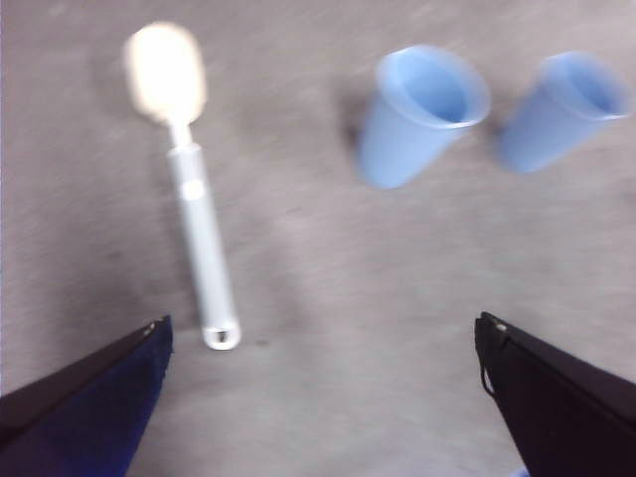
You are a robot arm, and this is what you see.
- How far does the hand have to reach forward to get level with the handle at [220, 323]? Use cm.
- About 16.8 centimetres.
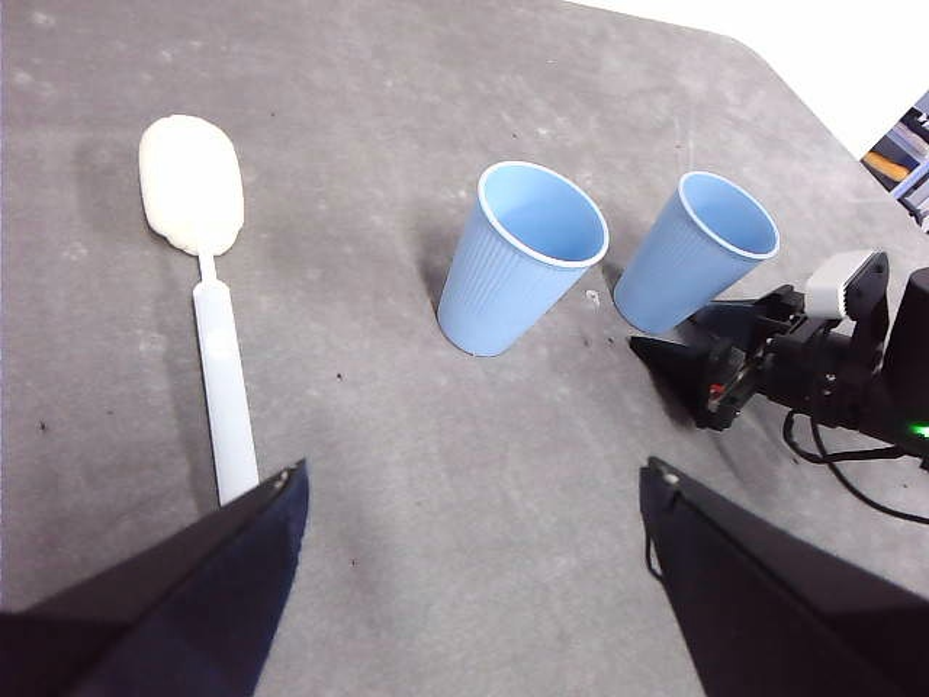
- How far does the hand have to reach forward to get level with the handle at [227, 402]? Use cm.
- About 18.3 centimetres.
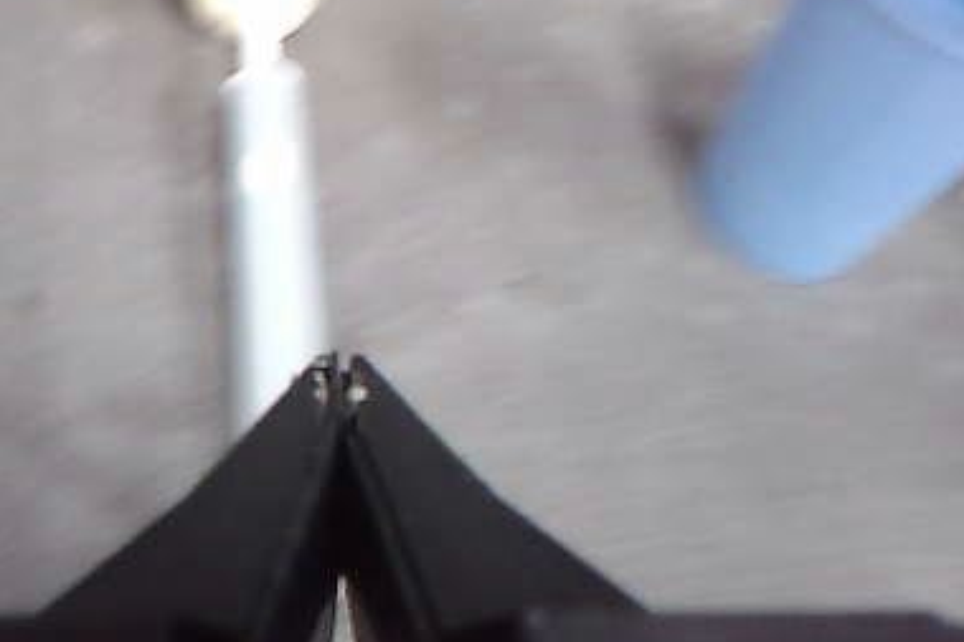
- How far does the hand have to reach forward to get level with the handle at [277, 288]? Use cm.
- About 16.0 centimetres.
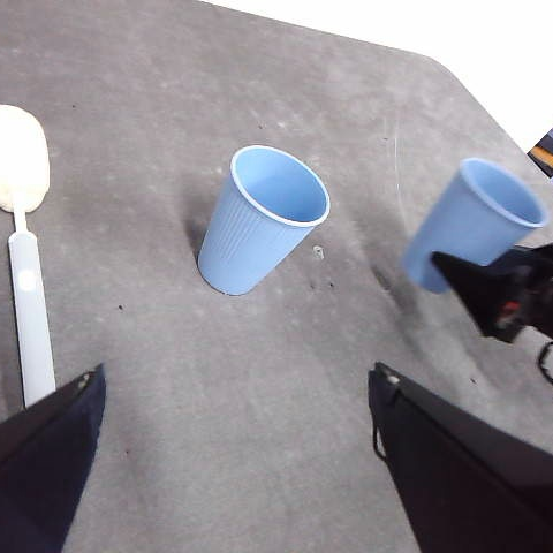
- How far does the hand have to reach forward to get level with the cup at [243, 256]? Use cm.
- About 27.0 centimetres.
